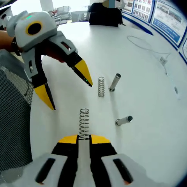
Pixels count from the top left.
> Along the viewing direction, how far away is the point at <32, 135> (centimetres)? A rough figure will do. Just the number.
14
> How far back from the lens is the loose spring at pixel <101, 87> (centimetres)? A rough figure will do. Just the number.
21
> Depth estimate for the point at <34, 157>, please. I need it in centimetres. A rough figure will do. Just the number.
12
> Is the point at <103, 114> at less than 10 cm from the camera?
nope
